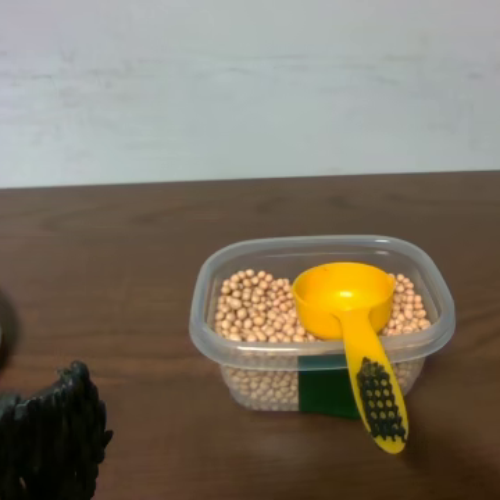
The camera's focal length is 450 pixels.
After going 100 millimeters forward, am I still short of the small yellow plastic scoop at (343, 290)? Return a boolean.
true
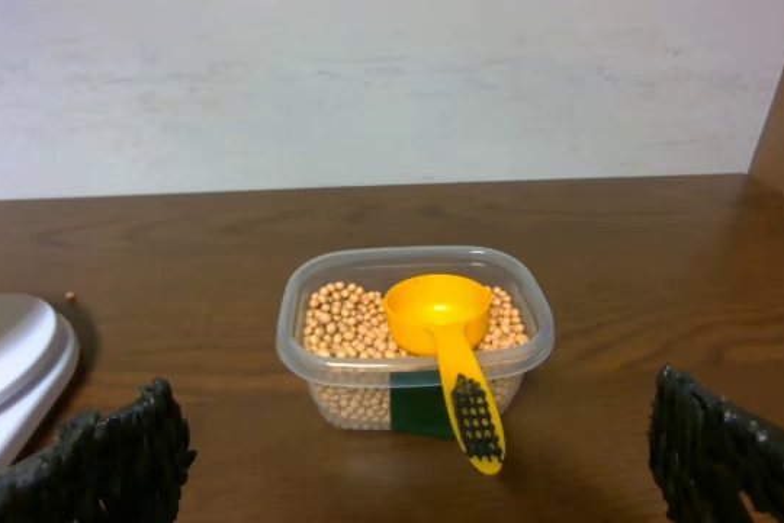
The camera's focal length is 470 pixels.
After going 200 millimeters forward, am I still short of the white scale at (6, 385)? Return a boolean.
false
